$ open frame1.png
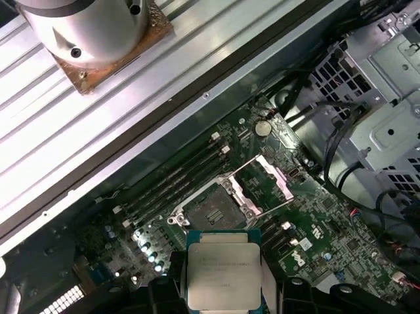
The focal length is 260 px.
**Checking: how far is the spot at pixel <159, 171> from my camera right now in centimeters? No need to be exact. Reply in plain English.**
The spot at pixel <159, 171> appears at a camera distance of 32 centimeters.

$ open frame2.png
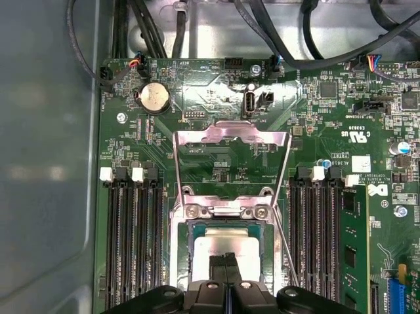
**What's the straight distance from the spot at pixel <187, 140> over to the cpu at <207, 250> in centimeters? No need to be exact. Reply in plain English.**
The Euclidean distance from the spot at pixel <187, 140> to the cpu at <207, 250> measures 8 centimeters.

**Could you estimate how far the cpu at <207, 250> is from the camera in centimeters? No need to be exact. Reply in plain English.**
Looking through the camera, the cpu at <207, 250> is about 17 centimeters away.

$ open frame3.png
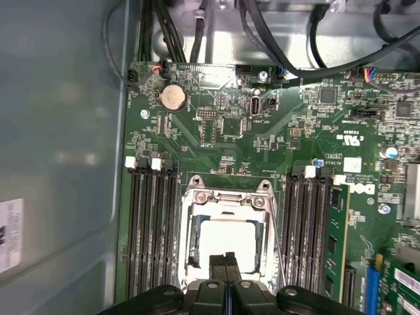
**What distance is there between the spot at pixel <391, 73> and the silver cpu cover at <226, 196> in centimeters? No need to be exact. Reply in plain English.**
In the real scene, the spot at pixel <391, 73> and the silver cpu cover at <226, 196> are separated by 16 centimeters, point to point.

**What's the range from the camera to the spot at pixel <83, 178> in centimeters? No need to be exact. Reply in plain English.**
The spot at pixel <83, 178> appears at a camera distance of 16 centimeters.

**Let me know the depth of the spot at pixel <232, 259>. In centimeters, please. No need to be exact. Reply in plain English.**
The distance from the camera to the spot at pixel <232, 259> is 15 centimeters.

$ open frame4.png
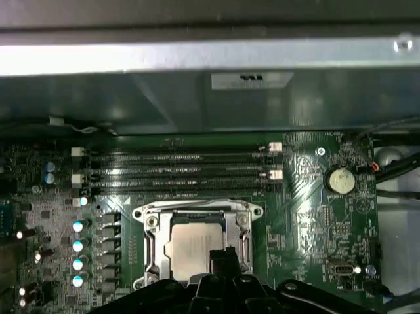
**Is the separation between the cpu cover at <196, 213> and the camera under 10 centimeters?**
no

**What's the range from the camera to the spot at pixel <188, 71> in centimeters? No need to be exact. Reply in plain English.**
Looking through the camera, the spot at pixel <188, 71> is about 6 centimeters away.

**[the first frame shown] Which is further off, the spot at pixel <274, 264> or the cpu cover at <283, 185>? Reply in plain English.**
Comparing the cpu cover at <283, 185> and the spot at pixel <274, 264>, the more distant object is the cpu cover at <283, 185>.

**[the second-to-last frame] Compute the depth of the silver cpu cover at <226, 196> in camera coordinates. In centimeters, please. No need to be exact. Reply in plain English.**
The distance from the camera to the silver cpu cover at <226, 196> is 20 centimeters.

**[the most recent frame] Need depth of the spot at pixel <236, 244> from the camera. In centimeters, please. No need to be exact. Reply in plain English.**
The picture puts the spot at pixel <236, 244> at a depth of 20 centimeters.

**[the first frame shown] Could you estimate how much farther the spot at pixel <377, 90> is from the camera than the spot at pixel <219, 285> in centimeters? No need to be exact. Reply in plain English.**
From the camera, the spot at pixel <377, 90> is more distant than the spot at pixel <219, 285> by 10 centimeters.

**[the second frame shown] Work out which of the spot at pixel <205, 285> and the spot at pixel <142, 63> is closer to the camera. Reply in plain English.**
Looking at the spot at pixel <205, 285> and the spot at pixel <142, 63>, what sits nearer the lens is the spot at pixel <205, 285>.

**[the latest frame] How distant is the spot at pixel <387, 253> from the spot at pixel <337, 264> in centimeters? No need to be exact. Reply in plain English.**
The distance separating the spot at pixel <337, 264> and the spot at pixel <387, 253> is roughly 6 centimeters.

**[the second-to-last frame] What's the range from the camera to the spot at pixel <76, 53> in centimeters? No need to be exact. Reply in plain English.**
Looking through the camera, the spot at pixel <76, 53> is about 15 centimeters away.

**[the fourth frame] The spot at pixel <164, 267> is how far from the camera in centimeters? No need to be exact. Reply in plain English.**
The picture puts the spot at pixel <164, 267> at a depth of 20 centimeters.

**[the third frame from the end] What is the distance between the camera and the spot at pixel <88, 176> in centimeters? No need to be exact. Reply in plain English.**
The picture puts the spot at pixel <88, 176> at a depth of 17 centimeters.

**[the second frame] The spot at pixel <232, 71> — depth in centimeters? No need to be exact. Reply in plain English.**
The spot at pixel <232, 71> appears at a camera distance of 19 centimeters.

